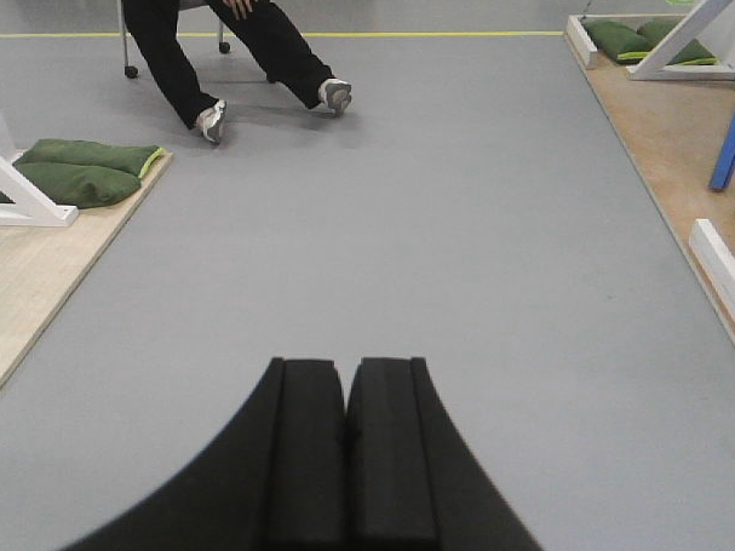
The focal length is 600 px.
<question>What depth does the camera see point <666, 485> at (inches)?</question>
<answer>42 inches, roughly.</answer>
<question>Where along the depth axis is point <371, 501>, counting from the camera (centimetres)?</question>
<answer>That's 10 centimetres.</answer>
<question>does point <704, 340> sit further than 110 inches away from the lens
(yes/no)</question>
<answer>No</answer>
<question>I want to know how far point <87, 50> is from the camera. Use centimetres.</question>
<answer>Roughly 310 centimetres from the viewpoint.</answer>
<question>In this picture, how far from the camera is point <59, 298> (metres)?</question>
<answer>1.48 metres from the camera.</answer>
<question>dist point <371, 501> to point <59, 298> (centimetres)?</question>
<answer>Just about 159 centimetres.</answer>
